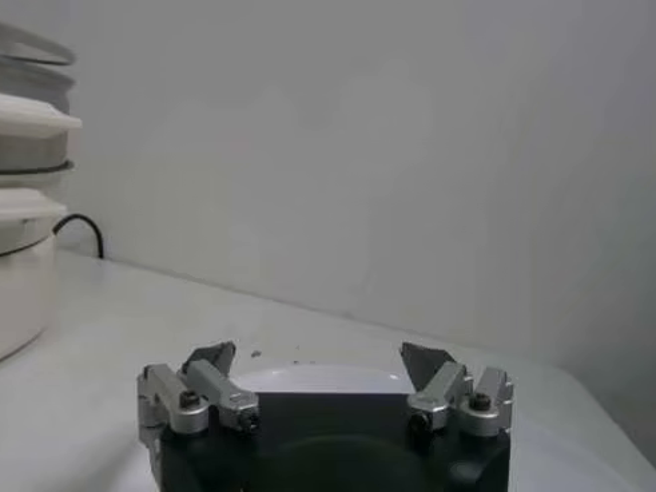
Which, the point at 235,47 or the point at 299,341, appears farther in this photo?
the point at 235,47

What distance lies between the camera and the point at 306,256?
554mm

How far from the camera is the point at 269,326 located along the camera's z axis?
48.8 centimetres

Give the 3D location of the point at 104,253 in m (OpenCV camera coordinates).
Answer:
(-0.319, 0.011, 0.602)

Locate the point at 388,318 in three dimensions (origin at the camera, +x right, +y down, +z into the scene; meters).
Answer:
(0.074, 0.091, 0.555)

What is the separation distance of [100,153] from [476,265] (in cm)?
50.5

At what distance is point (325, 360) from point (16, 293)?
0.896ft

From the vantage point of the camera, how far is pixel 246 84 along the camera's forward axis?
1.716 feet

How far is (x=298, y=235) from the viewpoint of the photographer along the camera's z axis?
550 millimetres

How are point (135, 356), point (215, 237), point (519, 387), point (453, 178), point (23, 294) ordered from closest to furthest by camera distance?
point (23, 294)
point (135, 356)
point (519, 387)
point (453, 178)
point (215, 237)

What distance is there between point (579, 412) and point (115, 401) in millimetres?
420

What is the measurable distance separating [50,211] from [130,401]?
14.7 centimetres

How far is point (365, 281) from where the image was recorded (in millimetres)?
548

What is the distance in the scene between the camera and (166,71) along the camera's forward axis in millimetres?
536

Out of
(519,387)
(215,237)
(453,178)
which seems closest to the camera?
(519,387)

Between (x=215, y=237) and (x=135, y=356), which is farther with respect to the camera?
(x=215, y=237)

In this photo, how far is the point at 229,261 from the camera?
1.879 ft

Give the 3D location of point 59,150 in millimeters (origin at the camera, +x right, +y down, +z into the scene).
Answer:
(-210, -75, 327)

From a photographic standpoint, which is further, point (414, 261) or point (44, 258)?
point (414, 261)

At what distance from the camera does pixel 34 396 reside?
11.55 inches

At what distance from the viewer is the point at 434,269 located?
1.740 ft

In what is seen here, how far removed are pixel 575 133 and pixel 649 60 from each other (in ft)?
0.295

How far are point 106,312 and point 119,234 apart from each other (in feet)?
0.596
